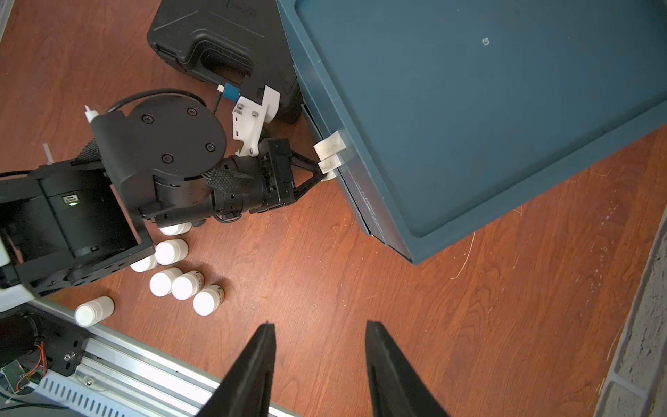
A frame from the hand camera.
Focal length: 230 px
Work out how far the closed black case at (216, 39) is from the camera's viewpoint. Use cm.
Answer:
31.4 cm
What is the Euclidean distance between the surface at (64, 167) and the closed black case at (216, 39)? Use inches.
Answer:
9.2 in
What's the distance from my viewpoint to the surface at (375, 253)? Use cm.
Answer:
36.4 cm
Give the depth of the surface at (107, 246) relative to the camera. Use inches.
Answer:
7.2 in
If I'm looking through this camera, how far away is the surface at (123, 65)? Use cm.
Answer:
39.0 cm
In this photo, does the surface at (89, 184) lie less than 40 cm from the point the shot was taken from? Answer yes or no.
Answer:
Yes
